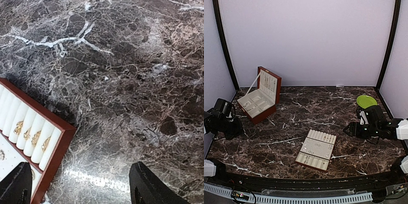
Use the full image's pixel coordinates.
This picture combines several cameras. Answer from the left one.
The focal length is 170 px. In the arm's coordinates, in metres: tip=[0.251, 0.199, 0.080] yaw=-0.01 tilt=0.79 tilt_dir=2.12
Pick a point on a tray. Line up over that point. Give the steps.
Tray: pixel (67, 134)
Where the gripper would land: (115, 151)
Offset right in the image ≈ -0.047 m
Offset up in the image ≈ 0.018 m
Image right, in the arm's axes = (cos(yaw), sin(yaw)) = (cos(-0.01), sin(-0.01)) = (1.000, -0.010)
Image up, in the arm's axes = (-sin(yaw), cos(yaw)) = (0.010, 1.000)
Move = offset right * image right + offset up * image up = -0.047 * (1.000, -0.010) + 0.018 * (0.010, 1.000) = (-0.047, 0.018) m
New position = tip + move = (0.251, 0.199) + (-0.047, 0.018) = (0.204, 0.217) m
Distance to move = sqrt((-0.047)^2 + 0.018^2) = 0.050 m
Lined up before moving (within 0.02 m)? 0.050 >= 0.02, so no
